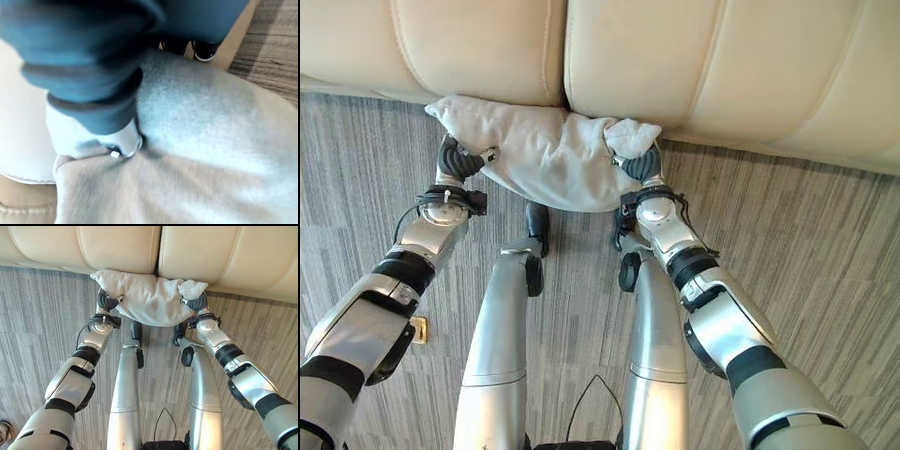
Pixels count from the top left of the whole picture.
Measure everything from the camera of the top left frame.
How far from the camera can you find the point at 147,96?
9.1 cm

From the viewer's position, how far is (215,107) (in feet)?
0.30

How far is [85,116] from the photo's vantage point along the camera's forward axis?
79mm

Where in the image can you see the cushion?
[214, 140]

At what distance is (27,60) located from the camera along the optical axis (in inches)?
2.41

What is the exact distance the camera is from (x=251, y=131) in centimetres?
9.3

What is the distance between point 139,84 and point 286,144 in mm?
97

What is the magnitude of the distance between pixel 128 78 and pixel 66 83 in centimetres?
2.9

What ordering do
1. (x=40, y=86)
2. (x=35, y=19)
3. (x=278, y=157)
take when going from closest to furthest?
(x=35, y=19) → (x=40, y=86) → (x=278, y=157)

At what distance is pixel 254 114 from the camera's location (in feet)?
0.31

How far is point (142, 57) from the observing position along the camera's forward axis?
75 millimetres

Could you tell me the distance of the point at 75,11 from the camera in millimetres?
47

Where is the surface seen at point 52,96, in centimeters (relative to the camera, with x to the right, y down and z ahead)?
(-4.7, -1.2, 7.6)

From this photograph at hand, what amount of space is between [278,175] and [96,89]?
0.12 m

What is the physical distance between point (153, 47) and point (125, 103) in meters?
0.04

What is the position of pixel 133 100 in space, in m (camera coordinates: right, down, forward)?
(-0.005, -0.011, 0.084)

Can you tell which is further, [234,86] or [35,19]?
[234,86]
